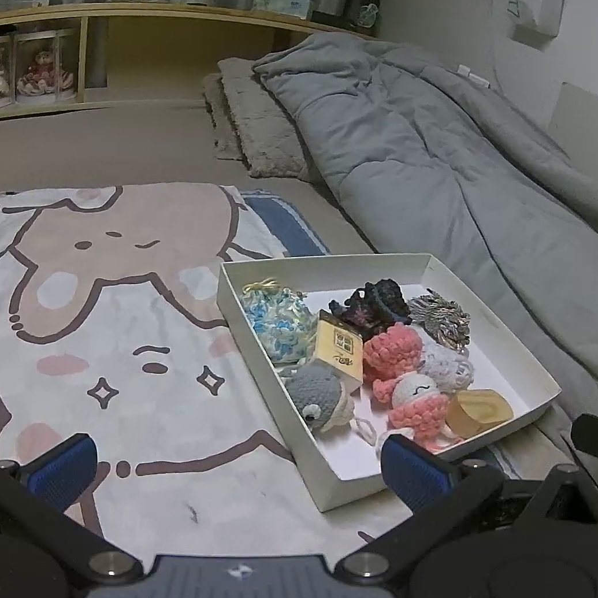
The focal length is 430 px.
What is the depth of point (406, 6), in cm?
107.3
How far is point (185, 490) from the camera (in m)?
0.310
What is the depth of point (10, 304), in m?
0.424
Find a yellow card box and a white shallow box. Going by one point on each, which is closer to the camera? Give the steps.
Yellow card box: pixel (337, 347), depth ≈ 39.6 cm
White shallow box: pixel (334, 477), depth ≈ 27.8 cm
Comparison: 27.8 < 39.6
Closer: white shallow box
